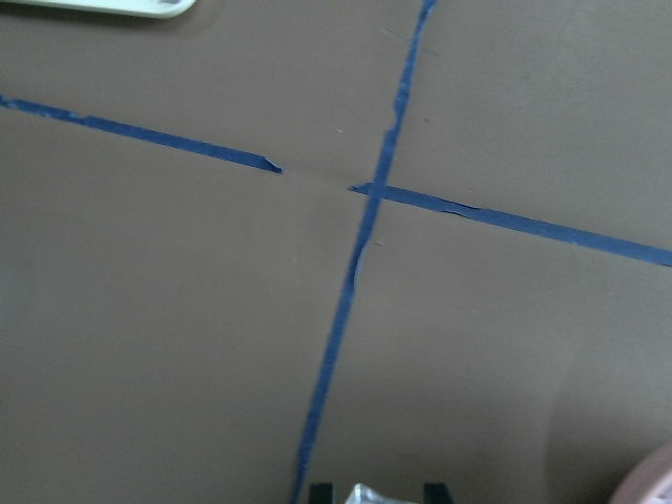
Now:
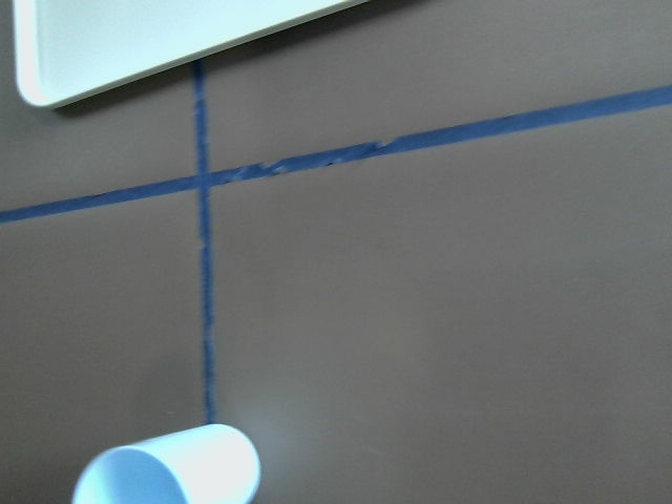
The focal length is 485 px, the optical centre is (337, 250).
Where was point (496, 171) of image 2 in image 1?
[135, 164]
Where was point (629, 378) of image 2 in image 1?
[148, 324]
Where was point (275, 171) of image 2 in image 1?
[9, 105]
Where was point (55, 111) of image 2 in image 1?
out of view
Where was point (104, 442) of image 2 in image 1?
out of view
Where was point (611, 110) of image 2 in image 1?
[210, 153]
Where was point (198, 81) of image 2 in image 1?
out of view
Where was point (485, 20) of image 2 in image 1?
[172, 61]
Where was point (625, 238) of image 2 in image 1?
[182, 237]
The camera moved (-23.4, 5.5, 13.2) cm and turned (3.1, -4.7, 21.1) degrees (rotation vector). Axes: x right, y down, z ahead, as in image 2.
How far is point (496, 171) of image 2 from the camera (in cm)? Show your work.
Match in image 1: (135, 164)
Lens distortion: small
Corrected for the turn = (135, 164) rotated by (-3.1, 4.7, -21.1) degrees = (168, 261)
Shift in x = 168 - 496 = -328 px
Pixels from centre = 168 - 337 = -169 px
Depth = (focal length × move right - pixels from centre × move ahead) / shift = (485 × (-23.4) - (-169) × 13.2) / (-328) = (-11349 - (-2230.8)) / (-328) = -9118.2 / (-328) = 27.8 cm
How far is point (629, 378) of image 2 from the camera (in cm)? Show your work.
Match in image 1: (148, 324)
Lens distortion: small
Corrected for the turn = (148, 324) rotated by (-3.1, 4.7, -21.1) degrees = (233, 404)
Shift in x = 233 - 629 = -396 px
Pixels from centre = 233 - 337 = -104 px
Depth = (focal length × move right - pixels from centre × move ahead) / shift = (485 × (-23.4) - (-104) × 13.2) / (-396) = (-11349 - (-1372.8)) / (-396) = -9976.2 / (-396) = 25.2 cm
